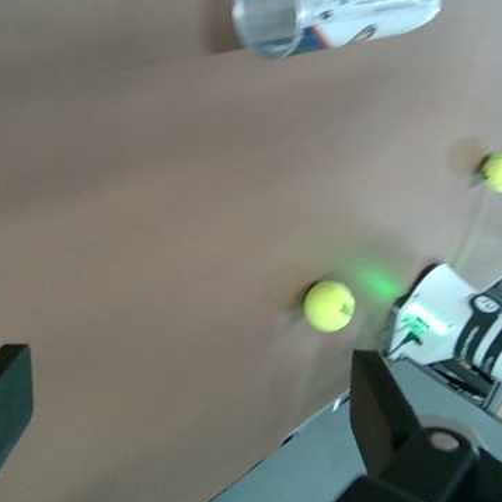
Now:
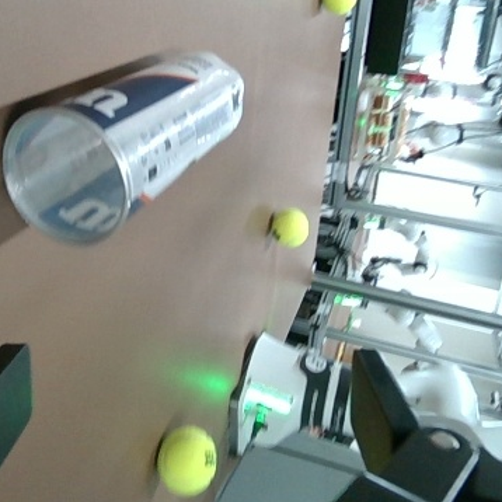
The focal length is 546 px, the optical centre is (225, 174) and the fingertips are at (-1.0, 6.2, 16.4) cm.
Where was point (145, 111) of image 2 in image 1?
out of view
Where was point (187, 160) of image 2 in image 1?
[362, 21]
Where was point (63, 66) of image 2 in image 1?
out of view
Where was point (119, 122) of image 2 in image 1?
out of view
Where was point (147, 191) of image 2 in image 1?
[318, 28]
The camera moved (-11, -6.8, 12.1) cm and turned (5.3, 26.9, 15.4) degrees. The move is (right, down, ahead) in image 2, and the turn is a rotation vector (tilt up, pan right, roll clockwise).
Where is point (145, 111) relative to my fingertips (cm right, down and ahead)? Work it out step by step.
Same point in image 1: out of view, so can't triangulate
Depth by eye ≈ 29.6 cm
Right of the camera = (x - centre x) × depth / focal length = (145 - 225) × 29.6 / 546 = -4.3 cm
Down from the camera = (y - centre y) × depth / focal length = (111 - 174) × 29.6 / 546 = -3.4 cm
From the fingertips = (right, down, depth) - fingertips = (-4.3, -3.4, 29.6) - (-1.0, 6.2, 16.4) = (-3.3, -9.6, 13.2) cm
Between the fingers? no
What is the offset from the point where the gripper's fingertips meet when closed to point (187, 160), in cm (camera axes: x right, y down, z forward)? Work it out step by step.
Same point in image 1: (362, 21)
Lens distortion: small
With the camera's turn undone = (362, 21) rotated by (-5.3, -26.9, -15.4) degrees = (65, 78)
Disparity in x = 65 - 187 = -122 px
Pixels from centre = 65 - 225 = -160 px
Depth = (focal length × move right - pixels from centre × move ahead) / disparity = (546 × (-11) - (-160) × 12.1) / (-122) = (-6006 - (-1936)) / (-122) = -4070 / (-122) = 33.4 cm
Right of the camera = (x - centre x) × depth / focal length = (187 - 225) × 33.4 / 546 = -2.3 cm
Down from the camera = (y - centre y) × depth / focal length = (160 - 174) × 33.4 / 546 = -0.9 cm
From the fingertips = (right, down, depth) - fingertips = (-2.3, -0.9, 33.4) - (-1.0, 6.2, 16.4) = (-1.3, -7.1, 17.0) cm
Between the fingers? no
